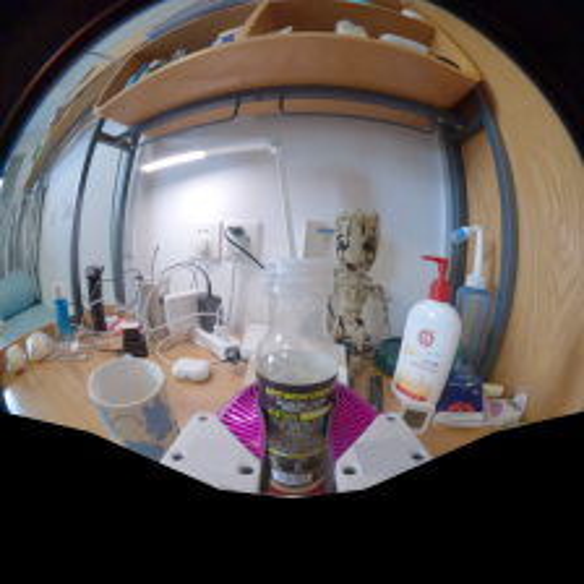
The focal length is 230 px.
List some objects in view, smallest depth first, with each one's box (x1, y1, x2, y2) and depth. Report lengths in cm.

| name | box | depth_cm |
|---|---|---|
| white patterned cup | [89, 357, 180, 461] | 17.6 |
| dark blue box | [435, 373, 485, 420] | 21.5 |
| white pump bottle | [394, 256, 461, 407] | 23.0 |
| blue bottle | [451, 224, 493, 375] | 26.7 |
| white power strip | [193, 328, 240, 360] | 37.7 |
| white power adapter | [193, 237, 211, 258] | 48.9 |

